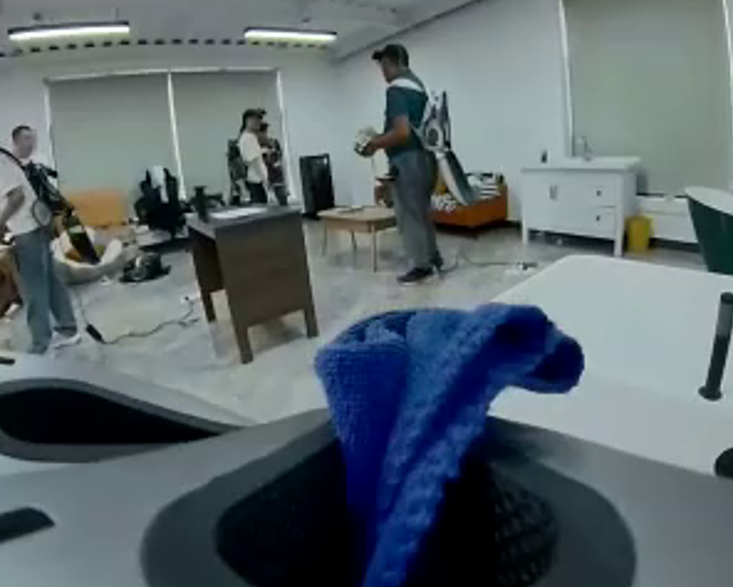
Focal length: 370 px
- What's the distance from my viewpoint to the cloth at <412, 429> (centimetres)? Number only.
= 7.7
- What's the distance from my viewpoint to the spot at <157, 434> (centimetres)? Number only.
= 11.8
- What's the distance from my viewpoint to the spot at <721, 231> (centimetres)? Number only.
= 153.7
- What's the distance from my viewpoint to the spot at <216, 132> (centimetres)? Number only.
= 464.6
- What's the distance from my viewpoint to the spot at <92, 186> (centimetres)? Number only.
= 416.1
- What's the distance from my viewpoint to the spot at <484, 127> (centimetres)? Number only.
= 390.9
